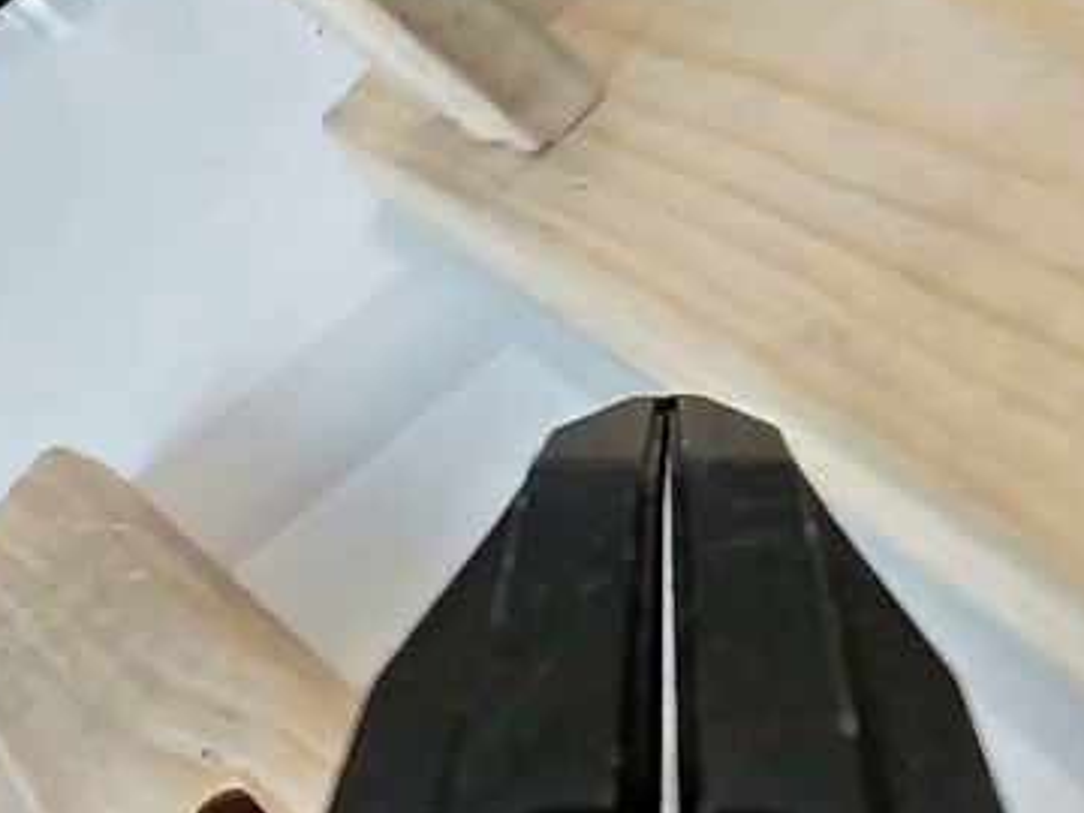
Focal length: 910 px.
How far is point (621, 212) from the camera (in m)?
0.146
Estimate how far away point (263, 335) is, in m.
0.205
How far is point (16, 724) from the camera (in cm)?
13.8
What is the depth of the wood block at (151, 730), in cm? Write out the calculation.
Real span ≈ 4.3 cm
Edge pixels: (28, 800), (303, 646)
Apparent span = √((303 - 28)² + (800 - 646)²) = 315 px
Depth = focal length · real span / apparent span = 910 · 4.3 / 315 = 12.4 cm
